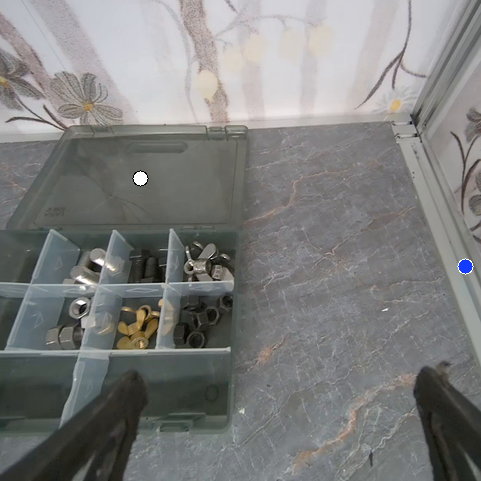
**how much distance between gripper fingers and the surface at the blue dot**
Roughly 0.405 metres.

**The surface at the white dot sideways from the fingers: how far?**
Left by 0.206 metres.

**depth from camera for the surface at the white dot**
Roughly 0.420 metres.

